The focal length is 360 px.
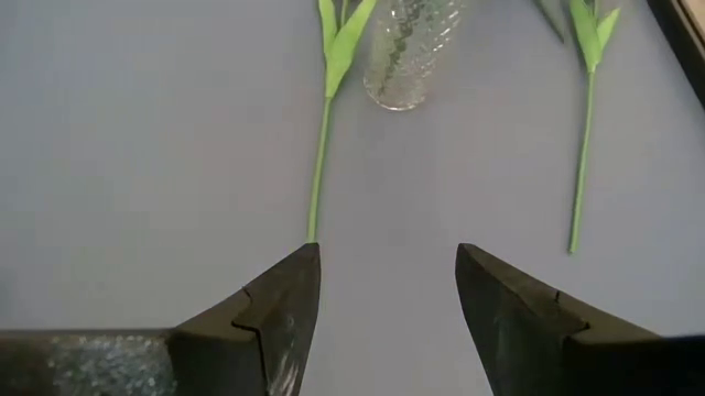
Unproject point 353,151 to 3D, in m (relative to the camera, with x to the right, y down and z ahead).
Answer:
(-0.003, -0.037, 0.273)

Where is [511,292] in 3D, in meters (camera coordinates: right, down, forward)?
(0.032, 0.019, 0.074)

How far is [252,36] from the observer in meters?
0.30

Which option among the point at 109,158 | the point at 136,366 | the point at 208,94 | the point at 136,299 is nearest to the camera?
the point at 136,366

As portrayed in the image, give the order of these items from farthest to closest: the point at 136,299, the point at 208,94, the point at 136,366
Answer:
1. the point at 208,94
2. the point at 136,299
3. the point at 136,366

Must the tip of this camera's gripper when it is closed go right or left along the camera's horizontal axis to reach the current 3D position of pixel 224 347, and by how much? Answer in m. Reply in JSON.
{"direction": "left", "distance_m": 0.028}

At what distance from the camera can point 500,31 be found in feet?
1.13

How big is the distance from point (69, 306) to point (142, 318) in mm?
41

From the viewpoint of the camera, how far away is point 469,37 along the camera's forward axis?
13.22 inches

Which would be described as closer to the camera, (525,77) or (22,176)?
(22,176)

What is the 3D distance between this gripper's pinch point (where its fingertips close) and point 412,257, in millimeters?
144

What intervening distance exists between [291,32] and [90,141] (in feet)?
0.58

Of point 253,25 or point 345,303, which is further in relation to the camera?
point 253,25

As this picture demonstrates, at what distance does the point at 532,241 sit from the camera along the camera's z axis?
0.880ft

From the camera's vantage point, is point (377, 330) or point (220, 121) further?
point (220, 121)

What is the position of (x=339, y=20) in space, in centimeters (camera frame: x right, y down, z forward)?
(-1.5, -15.6, 30.7)

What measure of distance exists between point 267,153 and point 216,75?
0.263 feet

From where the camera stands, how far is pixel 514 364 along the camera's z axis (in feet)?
0.24

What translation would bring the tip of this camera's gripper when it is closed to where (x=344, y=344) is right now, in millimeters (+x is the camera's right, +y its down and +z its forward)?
(-19, 72, 111)

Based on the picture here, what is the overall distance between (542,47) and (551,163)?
0.13 metres

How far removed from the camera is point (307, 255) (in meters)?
0.09

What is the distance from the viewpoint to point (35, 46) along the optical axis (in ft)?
0.86

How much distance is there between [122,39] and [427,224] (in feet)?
0.91

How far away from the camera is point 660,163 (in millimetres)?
316

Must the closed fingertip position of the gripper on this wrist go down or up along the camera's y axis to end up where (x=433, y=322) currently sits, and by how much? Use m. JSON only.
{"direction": "down", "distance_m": 0.063}

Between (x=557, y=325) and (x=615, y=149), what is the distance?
12.87 inches

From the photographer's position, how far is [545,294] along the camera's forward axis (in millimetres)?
72
